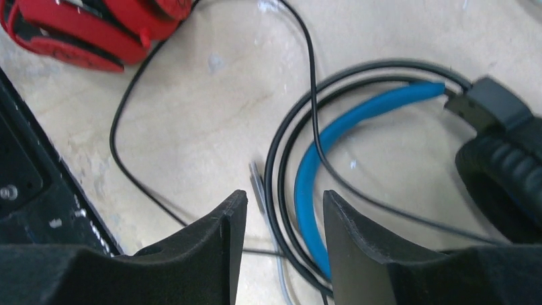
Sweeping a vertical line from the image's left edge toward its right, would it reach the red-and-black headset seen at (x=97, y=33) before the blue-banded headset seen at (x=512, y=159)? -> yes
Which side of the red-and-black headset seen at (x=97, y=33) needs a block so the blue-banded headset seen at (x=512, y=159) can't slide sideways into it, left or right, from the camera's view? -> right
